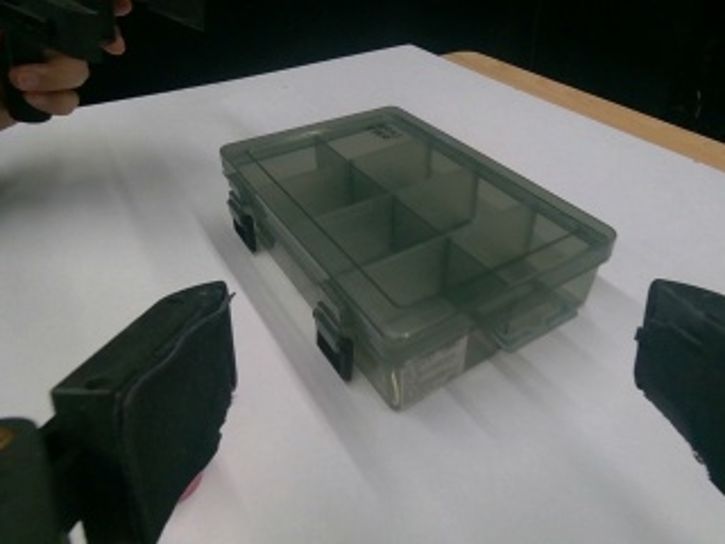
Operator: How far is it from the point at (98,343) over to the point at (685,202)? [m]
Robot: It's about 0.375 meters.
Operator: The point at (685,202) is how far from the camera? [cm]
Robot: Roughly 33.0 centimeters from the viewpoint.
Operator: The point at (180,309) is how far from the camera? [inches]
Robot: Depth: 3.2 inches.
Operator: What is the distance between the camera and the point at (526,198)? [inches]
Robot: Estimated at 10.6 inches.
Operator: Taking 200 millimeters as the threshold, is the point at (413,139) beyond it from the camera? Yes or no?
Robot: Yes
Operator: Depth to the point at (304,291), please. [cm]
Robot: Approximately 26.2 centimeters.
